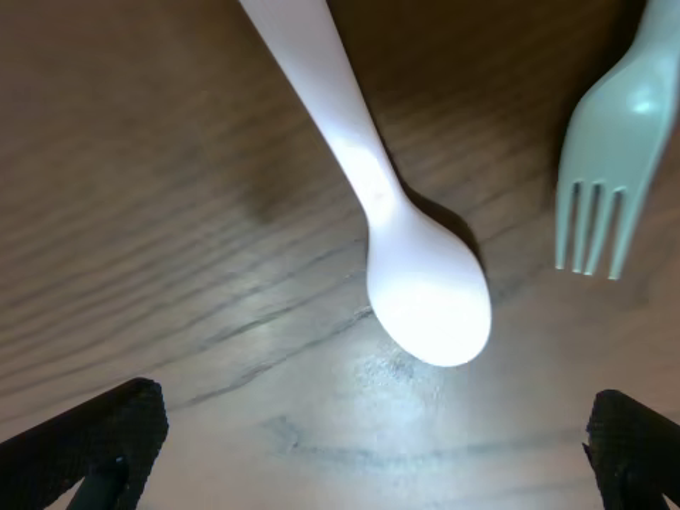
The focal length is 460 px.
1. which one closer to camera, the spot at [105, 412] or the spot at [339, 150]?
The spot at [105, 412].
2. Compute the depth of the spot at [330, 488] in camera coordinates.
6.7in.
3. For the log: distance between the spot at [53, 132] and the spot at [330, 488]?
5.8in.
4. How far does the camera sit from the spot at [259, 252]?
5.5in.
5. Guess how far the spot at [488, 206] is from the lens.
5.1in.
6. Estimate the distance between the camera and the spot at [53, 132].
5.3in.
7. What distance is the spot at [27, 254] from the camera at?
5.8in.
